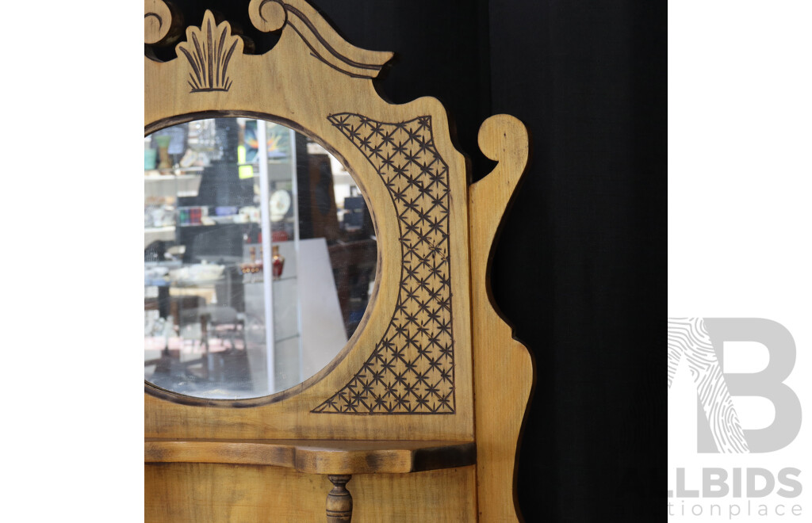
Does a 510 mm opening suffice to grasp the mirror glass across its width?
A) Yes B) No
A
From the camera, how far is the wooden shelf?
A) 355 mm B) 610 mm C) 1047 mm D) 1798 mm
C
What distance separates the mirror glass from the camera?
A) 1143 mm B) 2267 mm C) 576 mm
A
